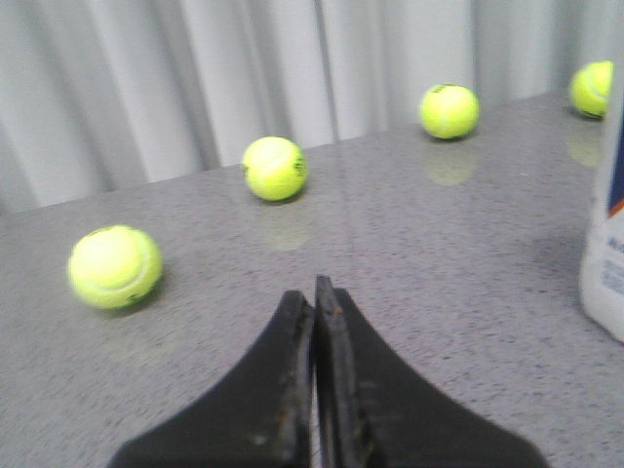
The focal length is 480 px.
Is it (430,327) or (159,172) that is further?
(159,172)

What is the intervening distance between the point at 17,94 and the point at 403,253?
462mm

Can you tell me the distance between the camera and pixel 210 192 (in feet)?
1.89

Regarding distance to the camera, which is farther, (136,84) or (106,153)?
(106,153)

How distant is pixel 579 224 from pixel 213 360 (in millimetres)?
305

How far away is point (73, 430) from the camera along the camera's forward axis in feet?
1.01

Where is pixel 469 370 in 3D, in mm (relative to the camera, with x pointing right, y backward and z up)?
(96, -294, -96)

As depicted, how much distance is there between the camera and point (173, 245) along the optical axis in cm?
48.5

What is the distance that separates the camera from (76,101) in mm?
573

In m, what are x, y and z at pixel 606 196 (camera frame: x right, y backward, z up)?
(0.155, -0.254, 0.008)

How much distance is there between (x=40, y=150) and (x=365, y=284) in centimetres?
43.6

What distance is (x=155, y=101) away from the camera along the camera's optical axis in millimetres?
577

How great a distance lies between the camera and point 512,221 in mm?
410

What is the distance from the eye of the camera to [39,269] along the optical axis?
48.8cm

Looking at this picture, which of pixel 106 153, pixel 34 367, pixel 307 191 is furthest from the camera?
pixel 106 153

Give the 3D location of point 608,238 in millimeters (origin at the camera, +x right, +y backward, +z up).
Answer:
(162, -265, -14)

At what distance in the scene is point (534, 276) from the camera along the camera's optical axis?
351 mm

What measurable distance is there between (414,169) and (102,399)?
1.209 feet

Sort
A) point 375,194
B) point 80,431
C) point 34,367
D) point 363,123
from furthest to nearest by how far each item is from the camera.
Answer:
1. point 363,123
2. point 375,194
3. point 34,367
4. point 80,431

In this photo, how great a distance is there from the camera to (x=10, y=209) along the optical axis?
61.6cm

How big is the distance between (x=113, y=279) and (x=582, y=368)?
12.88 inches

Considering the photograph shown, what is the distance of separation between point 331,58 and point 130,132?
10.41 inches

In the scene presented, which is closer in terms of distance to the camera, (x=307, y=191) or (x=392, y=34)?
(x=307, y=191)
